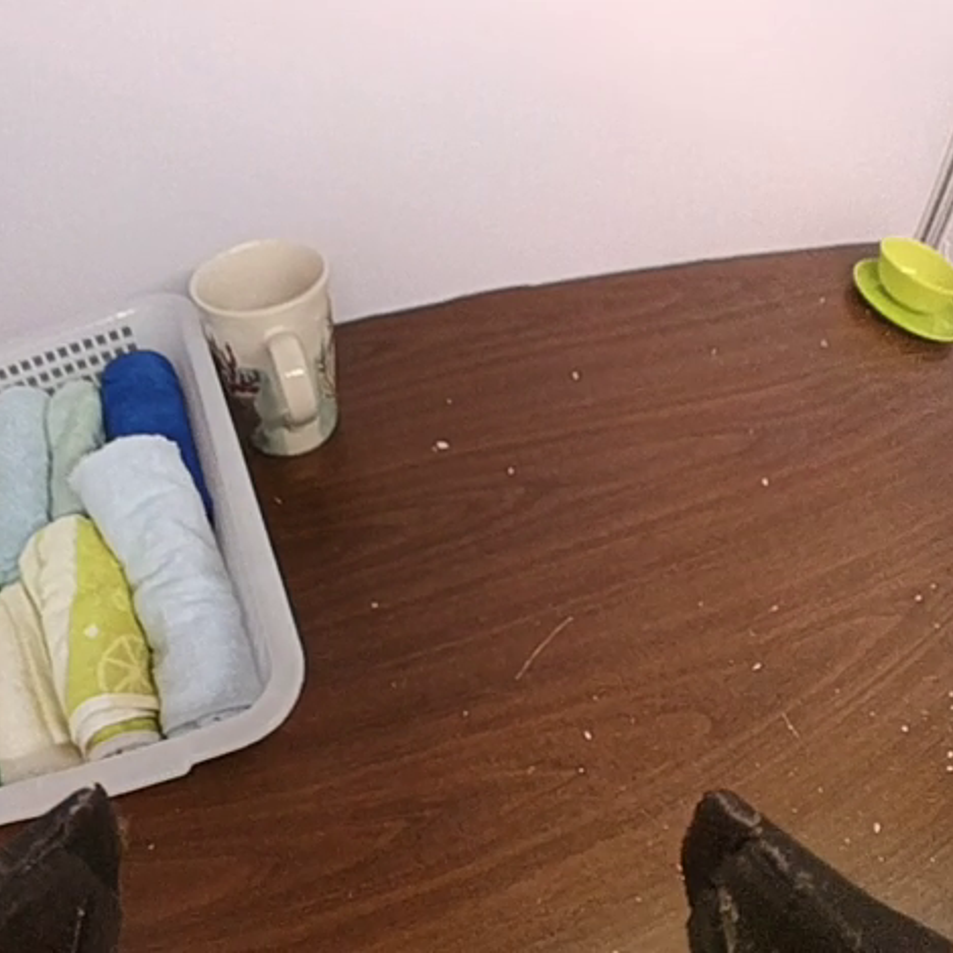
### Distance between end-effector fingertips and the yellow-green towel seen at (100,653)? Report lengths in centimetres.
~26.5 centimeters.

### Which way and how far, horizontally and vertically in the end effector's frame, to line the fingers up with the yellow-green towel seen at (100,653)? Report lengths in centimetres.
Left 14.9 centimeters / down 11.7 centimeters.

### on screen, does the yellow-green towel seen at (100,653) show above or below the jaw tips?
Above.

